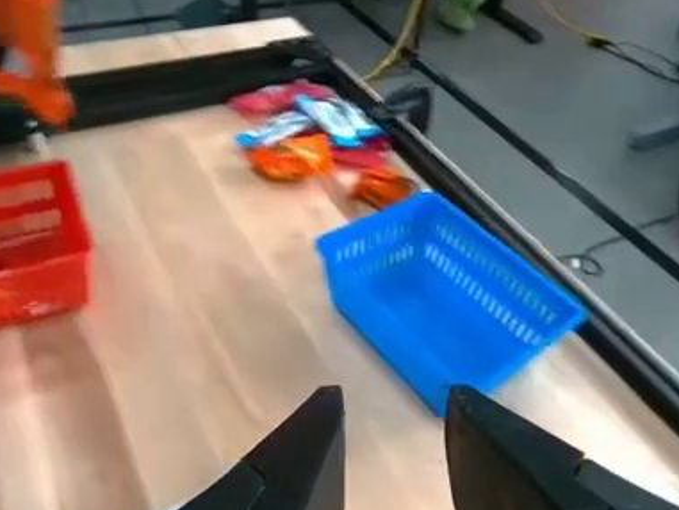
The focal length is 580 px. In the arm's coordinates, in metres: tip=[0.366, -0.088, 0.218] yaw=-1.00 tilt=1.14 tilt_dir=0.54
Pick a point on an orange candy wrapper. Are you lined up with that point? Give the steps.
Orange candy wrapper: at (294, 159)
Spot straight below the gripper: below the image
Gap right in the image ≈ -0.046 m
Gap up in the image ≈ 0.402 m
Image right, in the arm's axes = (cos(yaw), sin(yaw)) = (cos(-1.00), sin(-1.00)) = (0.540, -0.841)
Image up, in the arm's axes = (-sin(yaw), cos(yaw)) = (0.841, 0.540)
Move = gap right × image right + gap up × image up = -0.046 × (0.540, -0.841) + 0.402 × (0.841, 0.540) = (0.313, 0.256) m
New position = tip + move = (0.366, -0.088) + (0.313, 0.256) = (0.679, 0.168) m
Distance to move = √(0.313² + 0.256²) = 0.404 m
Lined up (within 0.02 m)? 0.404 ≥ 0.02, so no
